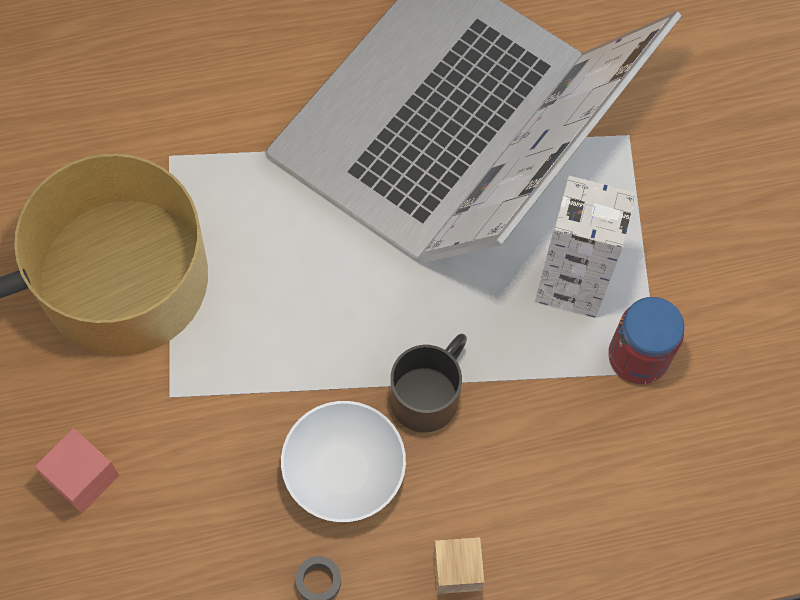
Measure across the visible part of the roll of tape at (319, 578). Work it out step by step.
True size ≈ 4.8 cm
Opposite edges: (295, 578), (340, 578)
Size in the image = 340 − 295 = 45 px
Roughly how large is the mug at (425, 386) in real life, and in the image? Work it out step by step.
True size ≈ 9.7 cm
Opposite edges: (420, 431), (430, 345)
Size in the image = √((430 − 420)² + (431 − 345)²) = 87 px
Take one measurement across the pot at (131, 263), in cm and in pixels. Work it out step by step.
True size ≈ 22.3 cm
Opposite edges: (27, 200), (200, 305)
Size in the image = √((200 − 27)² + (305 − 200)²) = 202 px
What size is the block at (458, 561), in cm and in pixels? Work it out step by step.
True size ≈ 5.5 cm
Opposite edges: (457, 539), (460, 591)
Size in the image = √((460 − 457)² + (591 − 539)²) = 52 px
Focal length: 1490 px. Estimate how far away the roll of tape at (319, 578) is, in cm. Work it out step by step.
Distance = focal length × true size ÷ size in the image = 1490 × 4.8 ÷ 45 = 158.9 cm
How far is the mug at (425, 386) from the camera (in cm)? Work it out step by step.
Distance = focal length × true size ÷ size in the image = 1490 × 9.7 ÷ 87 = 166.1 cm
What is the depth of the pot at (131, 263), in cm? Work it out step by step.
Distance = focal length × true size ÷ size in the image = 1490 × 22.3 ÷ 202 = 164.5 cm
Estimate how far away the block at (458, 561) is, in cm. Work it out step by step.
Distance = focal length × true size ÷ size in the image = 1490 × 5.5 ÷ 52 = 157.6 cm
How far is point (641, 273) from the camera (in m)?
1.732
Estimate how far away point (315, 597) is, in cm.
157.5
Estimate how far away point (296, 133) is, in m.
1.778
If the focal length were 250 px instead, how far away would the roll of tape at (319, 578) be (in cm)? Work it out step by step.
Distance = focal length × true size ÷ size in the image = 250 × 4.8 ÷ 45 = 26.7 cm
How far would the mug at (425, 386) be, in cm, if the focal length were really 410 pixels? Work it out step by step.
Distance = focal length × true size ÷ size in the image = 410 × 9.7 ÷ 87 = 45.7 cm
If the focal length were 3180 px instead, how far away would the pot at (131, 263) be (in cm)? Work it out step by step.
Distance = focal length × true size ÷ size in the image = 3180 × 22.3 ÷ 202 = 351.1 cm
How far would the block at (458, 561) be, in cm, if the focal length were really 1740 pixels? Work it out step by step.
Distance = focal length × true size ÷ size in the image = 1740 × 5.5 ÷ 52 = 184.0 cm
